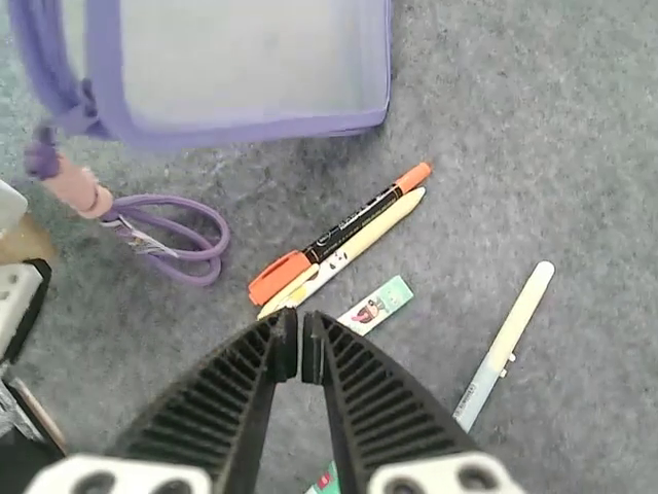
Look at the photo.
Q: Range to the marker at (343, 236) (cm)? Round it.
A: 28cm.
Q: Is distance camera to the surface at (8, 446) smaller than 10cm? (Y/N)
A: N.
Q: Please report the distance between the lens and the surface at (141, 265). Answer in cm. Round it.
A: 27cm.
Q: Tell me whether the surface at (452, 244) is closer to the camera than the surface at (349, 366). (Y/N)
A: N.
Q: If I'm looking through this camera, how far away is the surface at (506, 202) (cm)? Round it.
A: 32cm.
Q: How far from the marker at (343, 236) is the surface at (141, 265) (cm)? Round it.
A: 12cm.
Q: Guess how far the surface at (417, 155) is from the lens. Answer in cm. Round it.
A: 31cm.
